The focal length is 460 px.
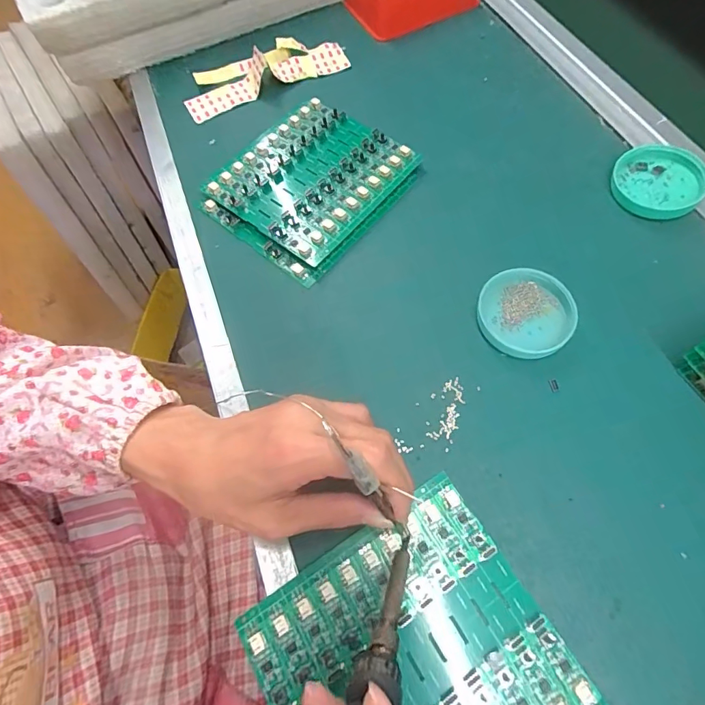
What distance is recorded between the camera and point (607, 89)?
1.291ft

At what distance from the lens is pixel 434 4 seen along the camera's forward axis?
0.449 metres

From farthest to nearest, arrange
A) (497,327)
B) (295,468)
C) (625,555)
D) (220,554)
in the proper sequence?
(220,554) → (497,327) → (625,555) → (295,468)

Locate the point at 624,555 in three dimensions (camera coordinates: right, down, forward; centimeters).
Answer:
(15.1, 11.0, 25.8)

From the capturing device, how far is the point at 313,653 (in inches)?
10.02

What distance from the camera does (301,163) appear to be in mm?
383

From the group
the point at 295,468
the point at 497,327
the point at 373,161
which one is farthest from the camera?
the point at 373,161

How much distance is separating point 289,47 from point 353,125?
141 mm

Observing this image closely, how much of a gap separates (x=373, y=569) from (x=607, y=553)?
13.0 centimetres

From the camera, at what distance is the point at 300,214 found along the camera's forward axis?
35.8cm

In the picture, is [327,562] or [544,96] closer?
[327,562]

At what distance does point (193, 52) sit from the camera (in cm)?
47.7

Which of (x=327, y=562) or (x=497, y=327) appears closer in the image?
(x=327, y=562)

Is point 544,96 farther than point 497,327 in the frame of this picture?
Yes

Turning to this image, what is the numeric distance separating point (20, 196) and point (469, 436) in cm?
197.3

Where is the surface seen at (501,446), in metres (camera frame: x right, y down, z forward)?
(0.093, 0.057, 0.287)

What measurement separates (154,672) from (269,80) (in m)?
0.502

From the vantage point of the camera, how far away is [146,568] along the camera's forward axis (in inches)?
14.70

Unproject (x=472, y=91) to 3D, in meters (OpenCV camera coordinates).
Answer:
(0.112, -0.243, 0.400)

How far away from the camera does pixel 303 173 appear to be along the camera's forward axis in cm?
37.9

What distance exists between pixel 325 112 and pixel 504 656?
1.360ft

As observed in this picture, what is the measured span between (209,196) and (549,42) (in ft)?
1.226

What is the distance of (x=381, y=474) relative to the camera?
8.93 inches
